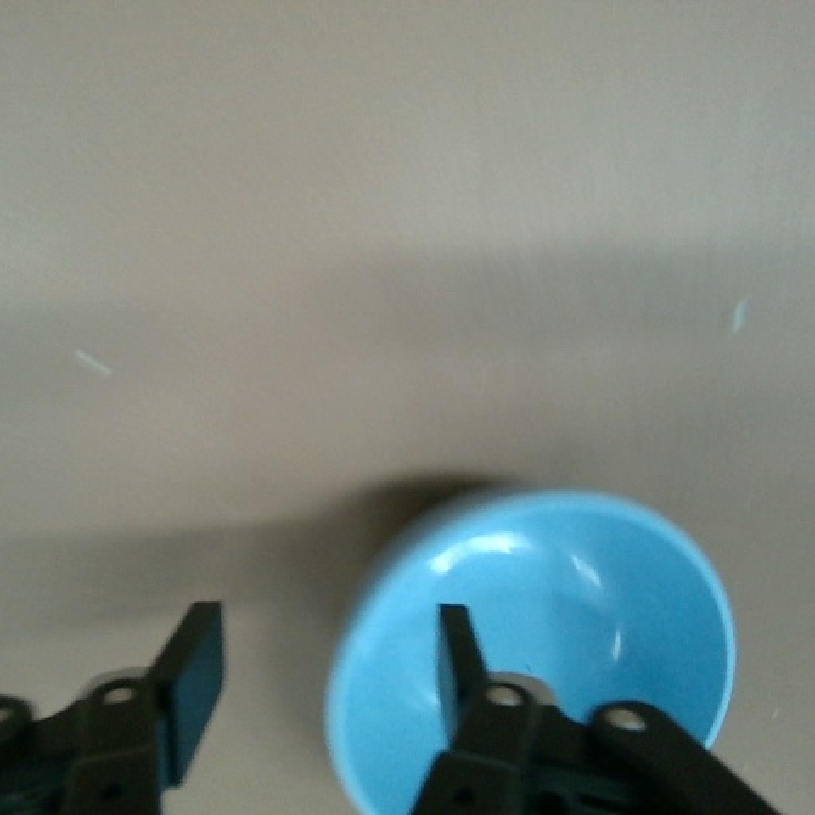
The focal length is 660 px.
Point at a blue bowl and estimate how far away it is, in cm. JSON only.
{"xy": [591, 598], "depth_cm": 24.2}
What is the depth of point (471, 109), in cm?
20.9
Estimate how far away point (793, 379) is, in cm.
24.6
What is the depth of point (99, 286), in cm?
20.4
